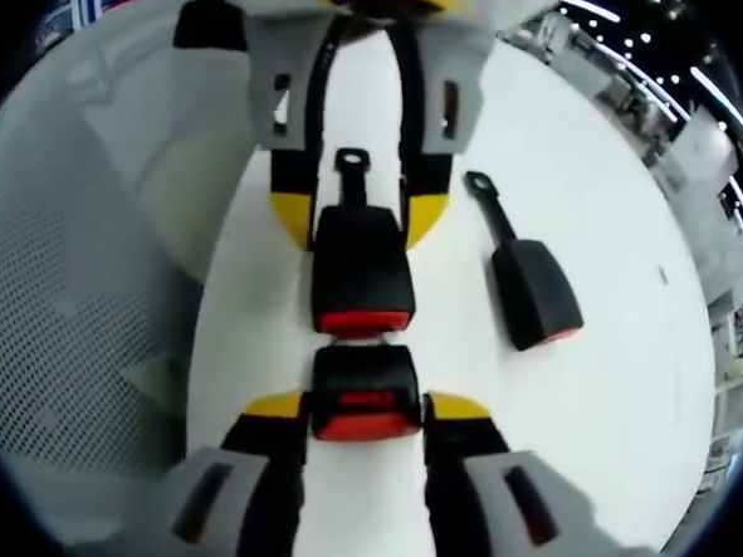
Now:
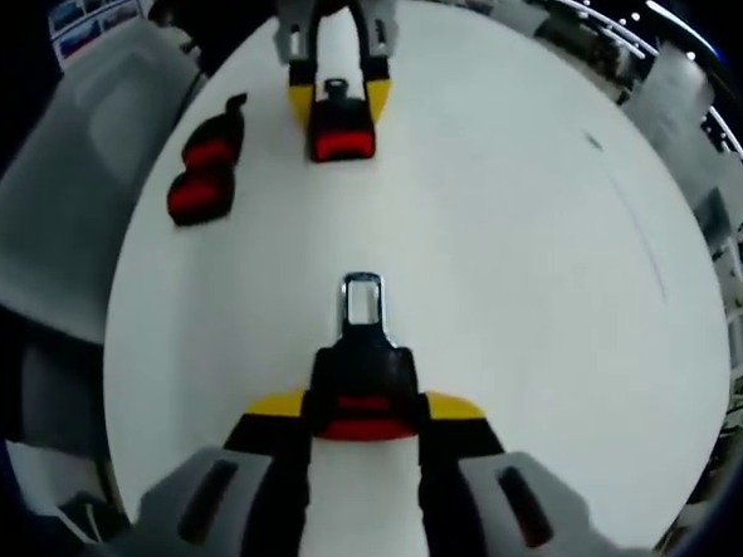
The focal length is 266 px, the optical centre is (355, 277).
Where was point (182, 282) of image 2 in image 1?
[325, 505]
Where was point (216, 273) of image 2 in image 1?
[381, 501]
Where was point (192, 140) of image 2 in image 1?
[326, 273]
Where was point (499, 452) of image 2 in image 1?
on the gripper
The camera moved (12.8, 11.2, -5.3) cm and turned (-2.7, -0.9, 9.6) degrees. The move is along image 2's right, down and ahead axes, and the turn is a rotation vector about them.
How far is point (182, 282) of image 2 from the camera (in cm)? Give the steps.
In image 1: (325, 505)
Lens distortion: too large to triangulate
Estimated depth ≈ 16.0 cm
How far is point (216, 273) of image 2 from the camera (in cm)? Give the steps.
In image 1: (381, 501)
Lens distortion: too large to triangulate
Estimated depth ≈ 16.2 cm
